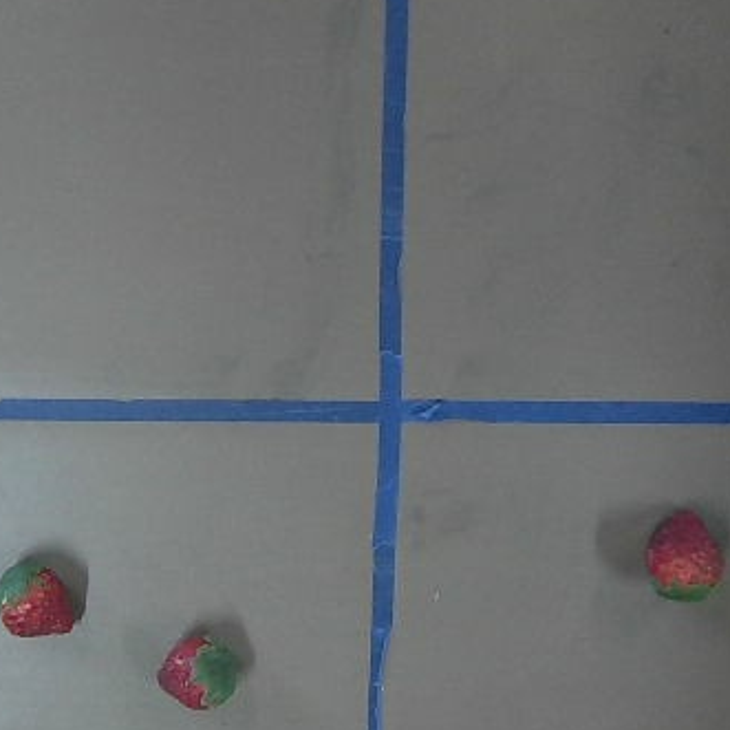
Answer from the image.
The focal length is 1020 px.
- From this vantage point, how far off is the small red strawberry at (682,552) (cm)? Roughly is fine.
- Somewhere near 44 centimetres.
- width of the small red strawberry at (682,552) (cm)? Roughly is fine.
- About 3 centimetres.
